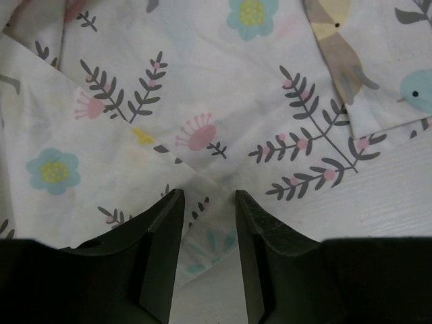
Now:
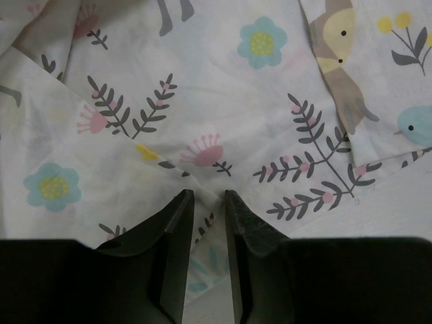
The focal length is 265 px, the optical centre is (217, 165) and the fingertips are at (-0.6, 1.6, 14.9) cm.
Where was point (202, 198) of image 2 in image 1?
[196, 183]
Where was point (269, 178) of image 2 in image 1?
[266, 158]
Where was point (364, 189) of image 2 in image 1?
[369, 163]
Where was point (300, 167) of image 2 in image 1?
[297, 144]
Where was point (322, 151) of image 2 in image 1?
[319, 126]
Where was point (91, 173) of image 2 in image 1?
[90, 158]
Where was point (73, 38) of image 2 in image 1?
[65, 22]
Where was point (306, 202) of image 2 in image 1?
[307, 181]
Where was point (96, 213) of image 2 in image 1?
[95, 197]
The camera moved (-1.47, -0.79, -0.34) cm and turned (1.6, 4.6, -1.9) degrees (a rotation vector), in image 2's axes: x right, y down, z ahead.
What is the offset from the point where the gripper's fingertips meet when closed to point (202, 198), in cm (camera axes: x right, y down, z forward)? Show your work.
In image 1: (196, 183)
Lens distortion: small
With the camera's turn undone = (196, 183) rotated by (-1.6, -4.6, 1.9) degrees = (174, 190)
Shift in x = 174 − 202 = -28 px
Pixels from centre = 174 − 217 = -43 px
Depth = (focal length × move right − pixels from centre × move ahead) ÷ shift = (265 × (-1.47) − (-43) × (-0.34)) ÷ (-28) = (-389.55 − 14.62) ÷ (-28) = -404.17 ÷ (-28) = 14.4 cm
Right of the camera = (x − centre x) × depth ÷ focal length = (202 − 217) × 14.4 ÷ 265 = -0.8 cm
Down from the camera = (y − centre y) × depth ÷ focal length = (198 − 165) × 14.4 ÷ 265 = 1.8 cm
Offset = (right, down, depth) − fingertips = (-0.8, 1.8, 14.4) − (-0.6, 1.6, 14.9) = (-0.2, 0.2, -0.5) cm
Is that point where the fingertips would close? yes
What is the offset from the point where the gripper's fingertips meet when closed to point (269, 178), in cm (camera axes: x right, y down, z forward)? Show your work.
In image 1: (266, 158)
Lens distortion: small
With the camera's turn undone = (266, 158) rotated by (-1.6, -4.6, 1.9) degrees = (244, 167)
Shift in x = 244 − 269 = -25 px
Pixels from centre = 244 − 217 = 27 px
Depth = (focal length × move right − pixels from centre × move ahead) ÷ shift = (265 × (-1.47) − 27 × (-0.34)) ÷ (-25) = (-389.55 − (-9.18)) ÷ (-25) = -380.37 ÷ (-25) = 15.2 cm
Right of the camera = (x − centre x) × depth ÷ focal length = (269 − 217) × 15.2 ÷ 265 = 3.0 cm
Down from the camera = (y − centre y) × depth ÷ focal length = (178 − 165) × 15.2 ÷ 265 = 0.7 cm
Offset = (right, down, depth) − fingertips = (3.0, 0.7, 15.2) − (-0.6, 1.6, 14.9) = (3.6, -0.9, 0.3) cm
Is that point where the fingertips would close? maybe
